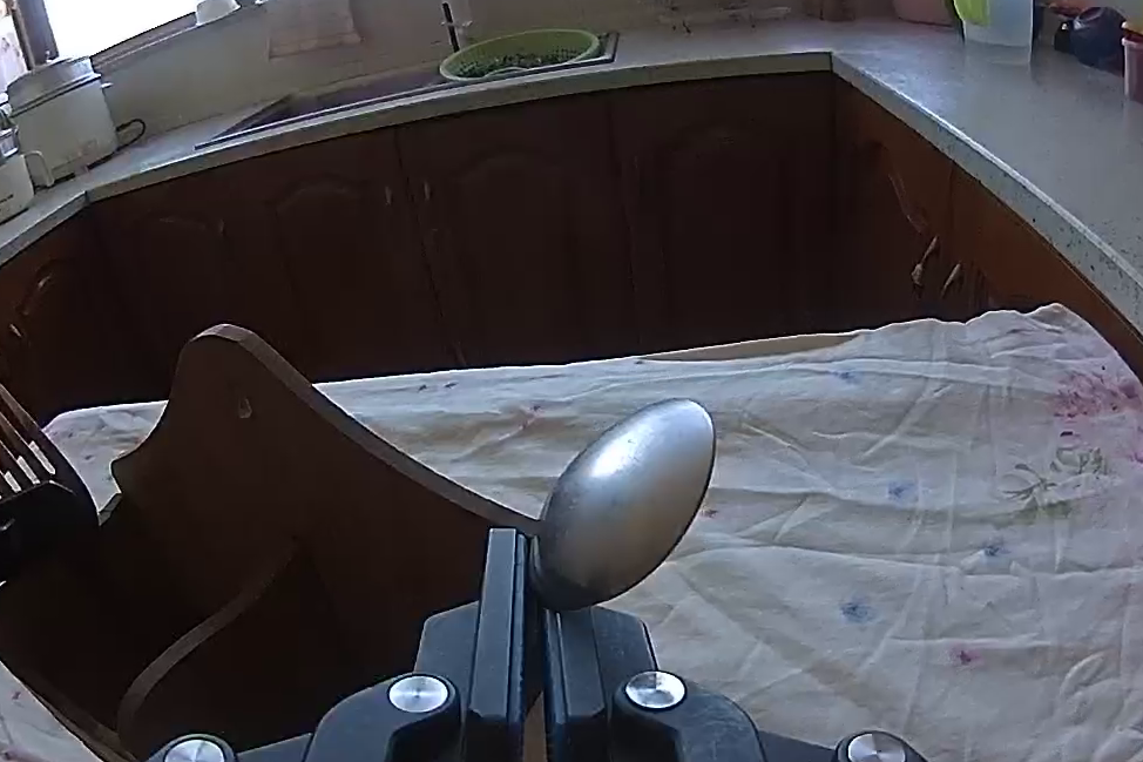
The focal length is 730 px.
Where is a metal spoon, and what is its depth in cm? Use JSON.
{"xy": [626, 498], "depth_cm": 10.3}
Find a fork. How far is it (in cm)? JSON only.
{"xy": [13, 450], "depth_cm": 16.2}
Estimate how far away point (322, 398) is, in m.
0.138
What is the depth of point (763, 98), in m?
1.024
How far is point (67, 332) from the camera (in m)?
1.227
